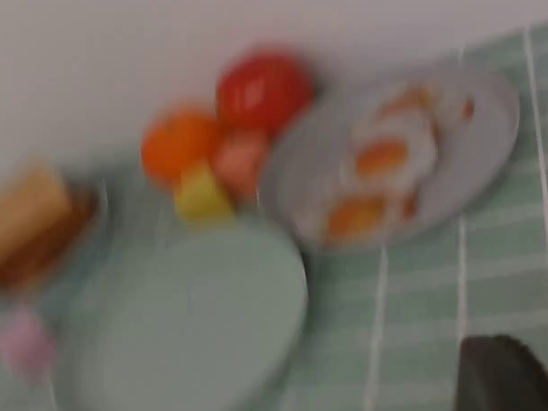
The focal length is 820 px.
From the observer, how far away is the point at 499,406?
0.095 meters

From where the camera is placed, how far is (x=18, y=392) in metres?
0.558

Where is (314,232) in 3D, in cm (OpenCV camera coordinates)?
(2.6, 1.7, 53.1)

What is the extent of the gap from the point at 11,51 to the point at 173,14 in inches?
6.38

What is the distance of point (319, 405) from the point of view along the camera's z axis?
446 mm

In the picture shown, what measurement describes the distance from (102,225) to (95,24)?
170 millimetres

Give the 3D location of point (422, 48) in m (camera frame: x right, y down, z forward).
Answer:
(0.115, -0.122, 0.646)

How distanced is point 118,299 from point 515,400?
0.502 m

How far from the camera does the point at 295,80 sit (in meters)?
0.623

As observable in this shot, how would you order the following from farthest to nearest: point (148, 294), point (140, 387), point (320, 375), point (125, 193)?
1. point (125, 193)
2. point (148, 294)
3. point (140, 387)
4. point (320, 375)

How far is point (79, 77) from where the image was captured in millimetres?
724

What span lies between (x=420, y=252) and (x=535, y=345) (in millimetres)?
96

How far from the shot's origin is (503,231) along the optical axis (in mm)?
477

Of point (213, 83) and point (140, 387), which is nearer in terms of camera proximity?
point (140, 387)

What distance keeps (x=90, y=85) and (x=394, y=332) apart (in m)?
0.398

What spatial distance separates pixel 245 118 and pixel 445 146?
0.159 m

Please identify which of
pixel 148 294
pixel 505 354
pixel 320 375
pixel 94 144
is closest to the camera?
pixel 505 354

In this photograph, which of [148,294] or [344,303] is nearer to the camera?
[344,303]

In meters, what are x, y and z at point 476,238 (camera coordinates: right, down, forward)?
(0.116, 0.019, 0.483)

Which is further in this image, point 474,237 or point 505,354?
point 474,237

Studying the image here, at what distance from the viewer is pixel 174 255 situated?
1.908ft

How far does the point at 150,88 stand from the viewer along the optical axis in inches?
28.45

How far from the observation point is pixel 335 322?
48.3cm
